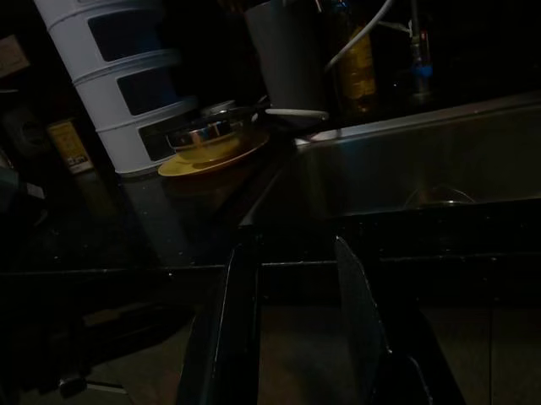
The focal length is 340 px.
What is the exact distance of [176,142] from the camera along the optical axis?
598 mm

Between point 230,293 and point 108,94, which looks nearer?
point 230,293

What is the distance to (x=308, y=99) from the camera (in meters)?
0.675

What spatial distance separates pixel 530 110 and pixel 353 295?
0.632m

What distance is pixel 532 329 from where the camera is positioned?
0.245 metres

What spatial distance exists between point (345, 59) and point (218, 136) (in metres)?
0.312

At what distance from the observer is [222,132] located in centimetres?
56.7

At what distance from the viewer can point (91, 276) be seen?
0.327 m

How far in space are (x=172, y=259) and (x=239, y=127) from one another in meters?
0.317

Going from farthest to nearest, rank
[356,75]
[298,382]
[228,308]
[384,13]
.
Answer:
[356,75] → [384,13] → [298,382] → [228,308]

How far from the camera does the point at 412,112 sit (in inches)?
24.90

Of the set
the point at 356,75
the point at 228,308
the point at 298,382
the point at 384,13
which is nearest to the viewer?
the point at 228,308

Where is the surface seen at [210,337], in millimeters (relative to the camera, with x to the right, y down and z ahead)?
(-12, 28, 68)

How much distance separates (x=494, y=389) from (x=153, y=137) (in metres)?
0.668

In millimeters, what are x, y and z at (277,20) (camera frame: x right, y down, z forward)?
(13, -315, 610)

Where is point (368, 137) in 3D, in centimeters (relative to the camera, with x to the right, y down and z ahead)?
(18.7, -11.1, 65.2)

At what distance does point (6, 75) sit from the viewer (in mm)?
881

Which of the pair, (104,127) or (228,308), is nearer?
(228,308)

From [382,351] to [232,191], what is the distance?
1.330 feet

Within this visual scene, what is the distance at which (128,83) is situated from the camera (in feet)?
2.192

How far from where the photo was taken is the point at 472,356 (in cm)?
27.6

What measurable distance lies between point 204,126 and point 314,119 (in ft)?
0.753

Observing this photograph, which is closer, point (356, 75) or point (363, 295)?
point (363, 295)
